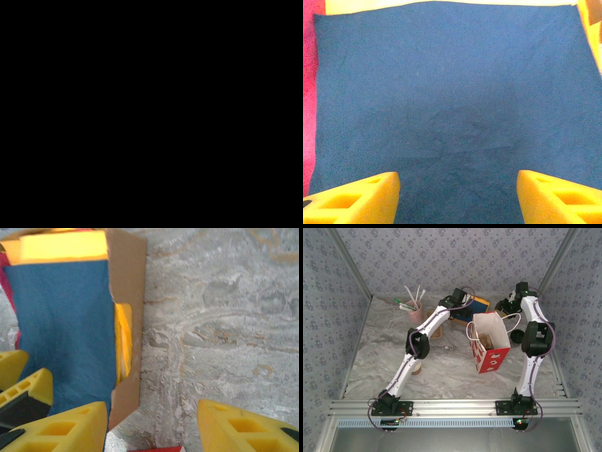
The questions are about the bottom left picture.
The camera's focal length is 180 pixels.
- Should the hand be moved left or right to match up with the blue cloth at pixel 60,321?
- Left
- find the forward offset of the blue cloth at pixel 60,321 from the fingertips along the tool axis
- 5.3 inches
